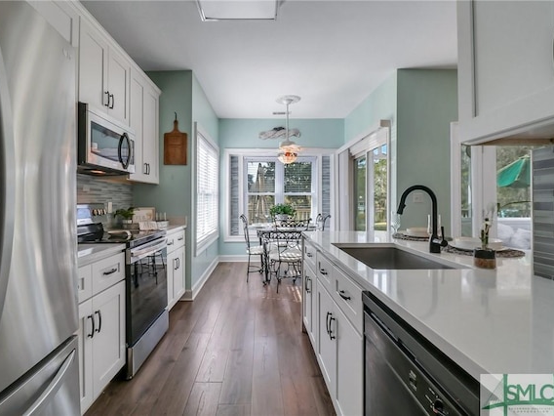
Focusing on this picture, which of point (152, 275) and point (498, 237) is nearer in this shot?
point (152, 275)

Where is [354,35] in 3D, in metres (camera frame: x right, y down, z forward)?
(0.73, -1.64, 2.77)

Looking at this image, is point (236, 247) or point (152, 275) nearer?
point (152, 275)

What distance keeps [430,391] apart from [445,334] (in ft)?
0.52

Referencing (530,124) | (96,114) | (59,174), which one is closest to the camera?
(530,124)

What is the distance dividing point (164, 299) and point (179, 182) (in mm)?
1457

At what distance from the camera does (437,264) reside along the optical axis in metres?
1.47

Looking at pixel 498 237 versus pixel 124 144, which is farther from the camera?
pixel 498 237

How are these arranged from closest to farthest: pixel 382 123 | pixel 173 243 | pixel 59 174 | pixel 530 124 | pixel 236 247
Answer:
pixel 530 124, pixel 59 174, pixel 173 243, pixel 382 123, pixel 236 247

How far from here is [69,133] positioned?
1.10m

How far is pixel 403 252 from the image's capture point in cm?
183

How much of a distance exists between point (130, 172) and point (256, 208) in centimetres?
339

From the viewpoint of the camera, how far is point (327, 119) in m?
5.60

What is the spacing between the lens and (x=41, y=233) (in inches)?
36.1

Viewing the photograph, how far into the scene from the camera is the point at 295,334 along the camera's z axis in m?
2.57

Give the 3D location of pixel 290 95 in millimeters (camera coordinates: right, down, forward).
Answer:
(189, -1663, 4278)

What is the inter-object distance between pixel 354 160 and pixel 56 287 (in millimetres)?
5120

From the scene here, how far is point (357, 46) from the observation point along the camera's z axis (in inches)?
117

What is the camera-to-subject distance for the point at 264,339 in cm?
247

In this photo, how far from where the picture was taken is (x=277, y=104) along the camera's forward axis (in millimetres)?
4718

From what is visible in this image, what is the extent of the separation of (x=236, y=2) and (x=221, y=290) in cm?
312

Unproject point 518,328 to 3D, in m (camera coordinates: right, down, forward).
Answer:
(0.52, 0.26, 0.64)

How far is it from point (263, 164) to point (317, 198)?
126 centimetres
